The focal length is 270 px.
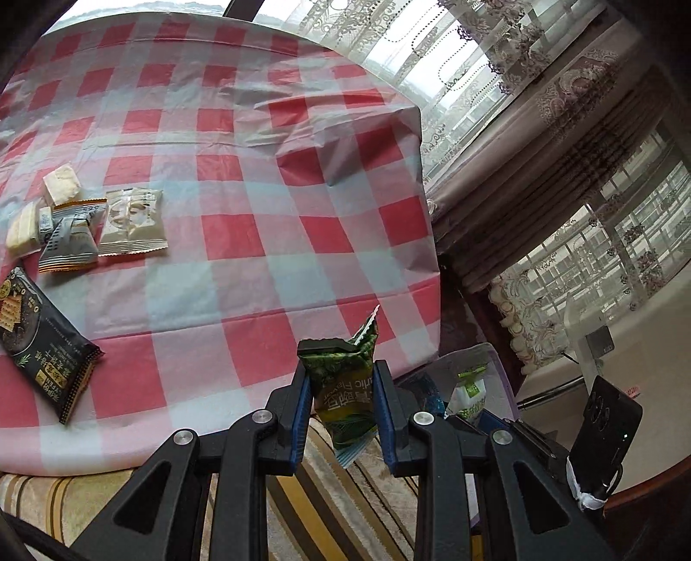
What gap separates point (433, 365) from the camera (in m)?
0.347

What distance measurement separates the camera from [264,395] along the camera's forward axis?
0.179 metres

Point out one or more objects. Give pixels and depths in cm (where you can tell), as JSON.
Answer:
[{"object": "desk", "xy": [242, 207], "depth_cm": 25.6}, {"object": "black cracker pack", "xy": [41, 341]}, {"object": "dark green snack packet", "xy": [346, 389], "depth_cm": 11.9}]

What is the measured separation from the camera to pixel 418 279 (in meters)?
0.333

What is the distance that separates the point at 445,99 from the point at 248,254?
2.910ft

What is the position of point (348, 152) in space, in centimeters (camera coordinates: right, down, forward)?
(1.1, -19.4, 31.8)

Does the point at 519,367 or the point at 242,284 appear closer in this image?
the point at 242,284

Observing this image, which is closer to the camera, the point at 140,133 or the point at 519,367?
the point at 140,133

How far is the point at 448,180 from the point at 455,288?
3.406ft

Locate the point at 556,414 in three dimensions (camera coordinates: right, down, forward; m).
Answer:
(1.274, 0.684, 1.075)

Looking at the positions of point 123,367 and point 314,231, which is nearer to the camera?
point 123,367

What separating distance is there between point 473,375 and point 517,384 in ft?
5.999

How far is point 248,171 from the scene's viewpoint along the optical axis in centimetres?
28.7

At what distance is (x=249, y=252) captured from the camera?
234mm

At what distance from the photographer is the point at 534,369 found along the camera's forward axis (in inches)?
57.31

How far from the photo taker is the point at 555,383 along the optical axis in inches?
44.22

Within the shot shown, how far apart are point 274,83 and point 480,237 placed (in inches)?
60.15

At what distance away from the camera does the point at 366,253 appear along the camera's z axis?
12.65 inches
